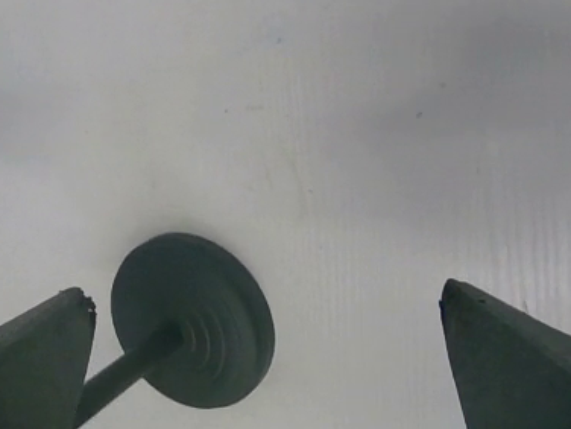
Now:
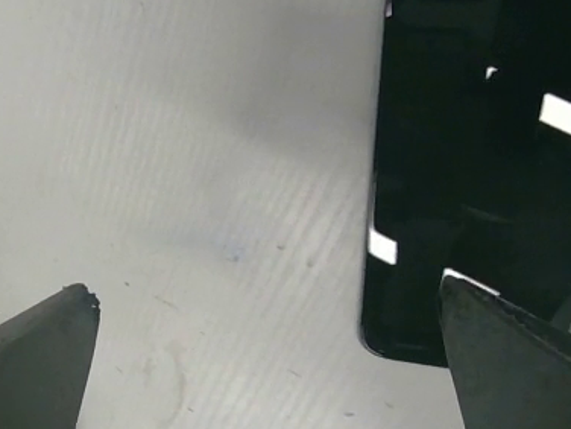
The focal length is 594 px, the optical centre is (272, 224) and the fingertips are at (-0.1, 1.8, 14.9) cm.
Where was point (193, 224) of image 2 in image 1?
[244, 33]
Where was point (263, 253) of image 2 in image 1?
[294, 21]
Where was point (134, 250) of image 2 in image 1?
[219, 81]
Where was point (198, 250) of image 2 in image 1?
[255, 50]
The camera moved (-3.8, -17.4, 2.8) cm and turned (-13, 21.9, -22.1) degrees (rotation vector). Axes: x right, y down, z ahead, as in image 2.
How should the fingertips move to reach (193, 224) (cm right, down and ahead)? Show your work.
Match in image 1: (244, 33)
Lens distortion: small
Without the rotation = (244, 33) rotated by (13, -21.9, 22.1) degrees = (111, -194)
Parallax in y = -194 - 224 = -418 px
Pixels from centre = -194 - 224 = -418 px
Depth = (focal length * move down - pixels from centre * move ahead) / parallax = (594 * (-17.4) - (-418) * 2.8) / (-418) = (-10335.6 - (-1170.4)) / (-418) = -9165.2 / (-418) = 21.9 cm
Right of the camera = (x - centre x) * depth / focal length = (193 - 272) * 21.9 / 594 = -2.9 cm
Down from the camera = (y - centre y) * depth / focal length = (224 - 224) * 21.9 / 594 = 0.0 cm
Offset = (right, down, depth) - fingertips = (-2.9, 0.0, 21.9) - (-0.1, 1.8, 14.9) = (-2.8, -1.8, 7.0) cm
If I closed now, would that point be between the fingertips? no
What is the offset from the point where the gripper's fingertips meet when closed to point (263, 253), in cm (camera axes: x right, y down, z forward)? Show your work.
Match in image 1: (294, 21)
Lens distortion: small
Without the rotation = (294, 21) rotated by (13, -21.9, 22.1) degrees = (171, -173)
Parallax in y = -173 - 253 = -426 px
Pixels from centre = -173 - 224 = -397 px
Depth = (focal length * move down - pixels from centre * move ahead) / parallax = (594 * (-17.4) - (-397) * 2.8) / (-426) = (-10335.6 - (-1111.6)) / (-426) = -9224 / (-426) = 21.7 cm
Right of the camera = (x - centre x) * depth / focal length = (263 - 272) * 21.7 / 594 = -0.3 cm
Down from the camera = (y - centre y) * depth / focal length = (253 - 224) * 21.7 / 594 = 1.1 cm
Offset = (right, down, depth) - fingertips = (-0.3, 1.1, 21.7) - (-0.1, 1.8, 14.9) = (-0.2, -0.7, 6.8) cm
If I closed now, would that point be between the fingertips? no
